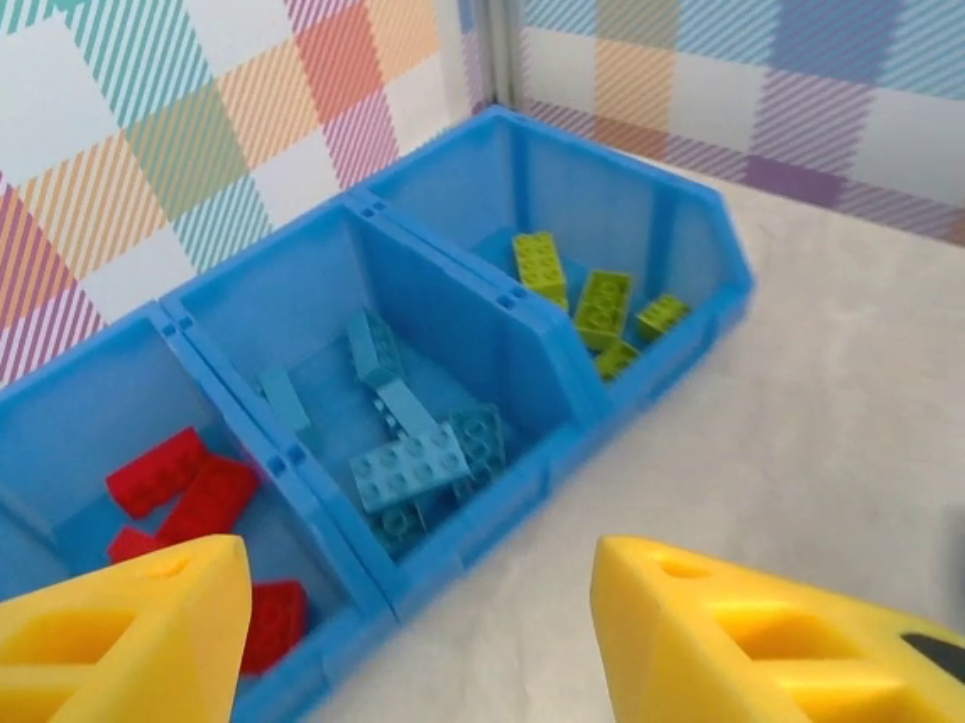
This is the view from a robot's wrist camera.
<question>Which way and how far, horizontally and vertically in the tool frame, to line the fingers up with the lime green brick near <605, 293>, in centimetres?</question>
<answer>Right: 14.2cm, down: 12.5cm.</answer>
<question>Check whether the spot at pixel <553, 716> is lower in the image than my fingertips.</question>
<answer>Yes.</answer>
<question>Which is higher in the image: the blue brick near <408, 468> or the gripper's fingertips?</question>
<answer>The blue brick near <408, 468>.</answer>
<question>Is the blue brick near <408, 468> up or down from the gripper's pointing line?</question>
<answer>Down.</answer>
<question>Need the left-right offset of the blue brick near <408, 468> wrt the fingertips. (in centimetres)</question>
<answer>Left: 0.4cm.</answer>
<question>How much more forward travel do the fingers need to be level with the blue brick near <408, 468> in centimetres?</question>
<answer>23.8cm.</answer>
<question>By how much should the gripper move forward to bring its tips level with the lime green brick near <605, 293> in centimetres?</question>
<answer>38.2cm.</answer>
